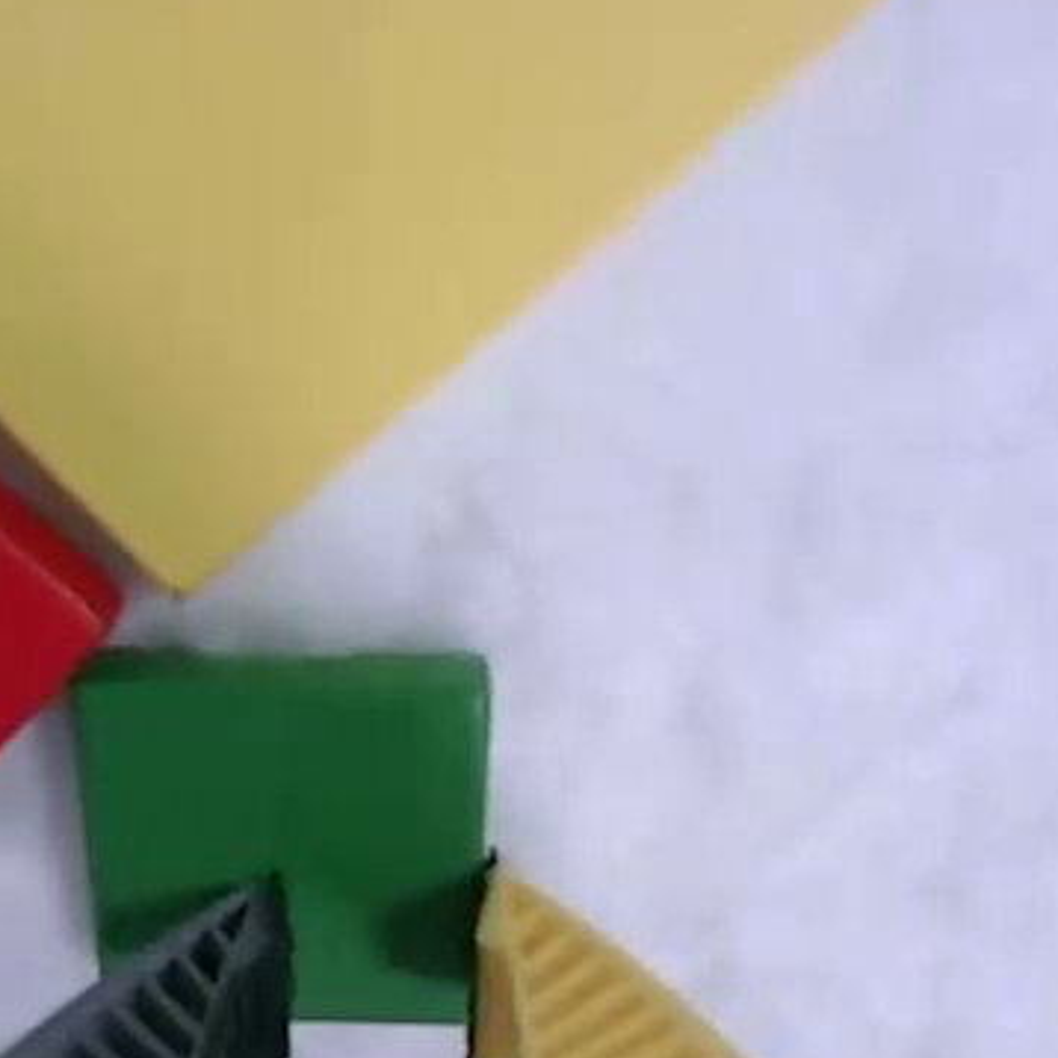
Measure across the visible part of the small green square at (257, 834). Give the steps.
Actual span ~ 3.6 cm
Edge pixels: (84, 831), (486, 839)
Span in pixels = sqrt((486 - 84)**2 + (839 - 831)**2) = 402 px
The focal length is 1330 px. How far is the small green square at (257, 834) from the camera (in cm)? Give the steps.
Distance = focal length * actual span / span in pixels = 1330 * 3.6 / 402 = 11.9 cm
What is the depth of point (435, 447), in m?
0.110
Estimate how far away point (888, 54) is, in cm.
9.8
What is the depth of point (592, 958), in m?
0.112
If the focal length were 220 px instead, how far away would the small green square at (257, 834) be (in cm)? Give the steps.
Distance = focal length * actual span / span in pixels = 220 * 3.6 / 402 = 2.0 cm
